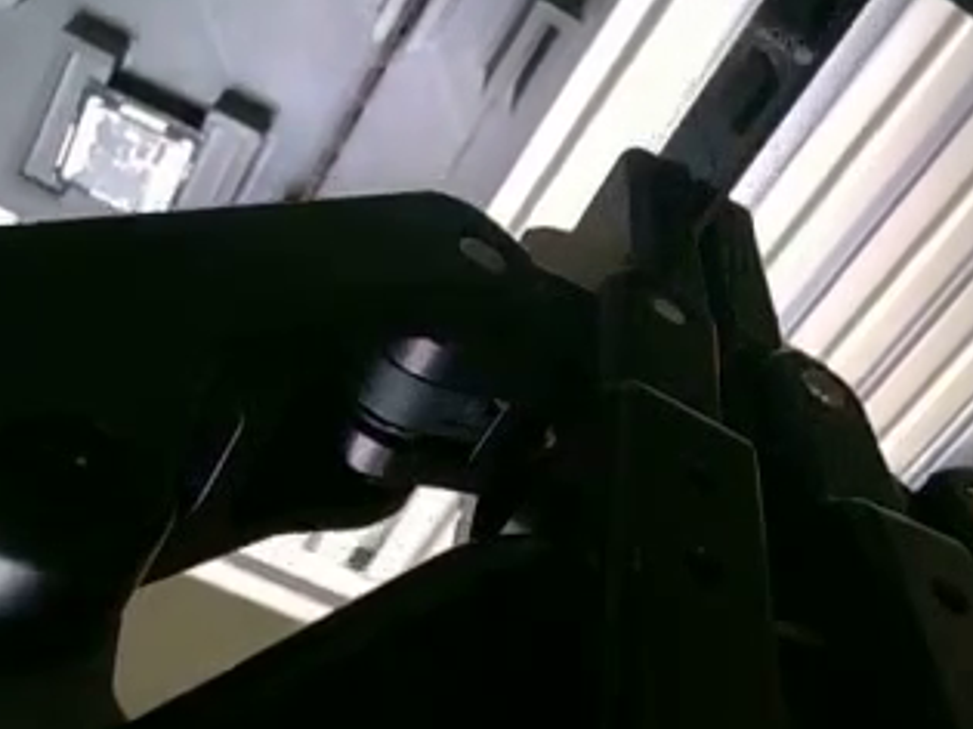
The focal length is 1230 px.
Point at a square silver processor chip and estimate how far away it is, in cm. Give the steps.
Position in the image: (125, 152)
Endpoints: (72, 129), (183, 184)
Apparent span = √((183 - 72)² + (184 - 129)²) = 124 px
Actual span ≈ 3.5 cm
Depth = focal length · actual span / apparent span = 1230 · 3.5 / 124 = 34.7 cm
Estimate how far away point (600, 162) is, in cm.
39.3
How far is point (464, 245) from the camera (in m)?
0.11
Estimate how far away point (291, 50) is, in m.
0.36
